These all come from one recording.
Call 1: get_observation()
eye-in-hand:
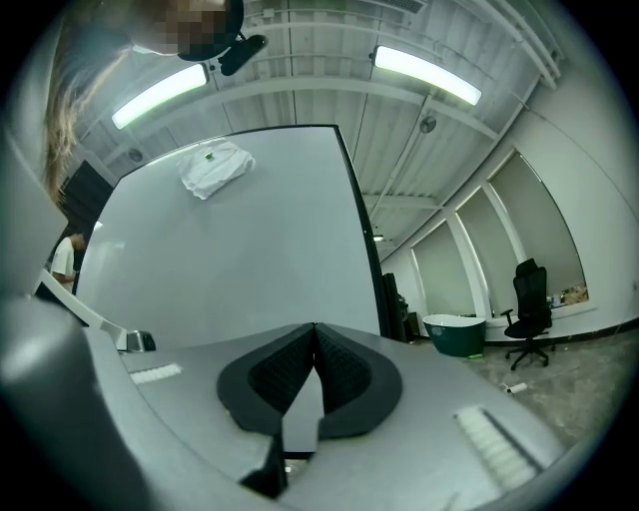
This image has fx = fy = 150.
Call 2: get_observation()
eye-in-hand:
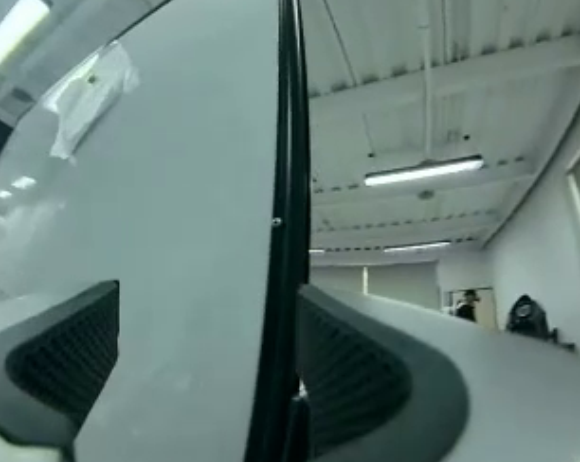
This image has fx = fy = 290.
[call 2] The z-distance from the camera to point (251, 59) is 0.7 ft.
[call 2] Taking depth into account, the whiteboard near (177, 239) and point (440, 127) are 9.5 ft apart.
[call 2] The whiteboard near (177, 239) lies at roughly 0.7 ft from the camera.
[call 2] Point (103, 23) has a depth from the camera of 4.3 ft.
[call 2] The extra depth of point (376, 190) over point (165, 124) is 10.5 ft.
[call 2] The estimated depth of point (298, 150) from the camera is 0.6 ft.
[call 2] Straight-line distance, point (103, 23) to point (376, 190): 10.6 ft.
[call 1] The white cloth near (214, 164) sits 1.2 ft from the camera.
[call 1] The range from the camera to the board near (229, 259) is 0.8 ft.
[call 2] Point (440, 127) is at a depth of 8.2 ft.
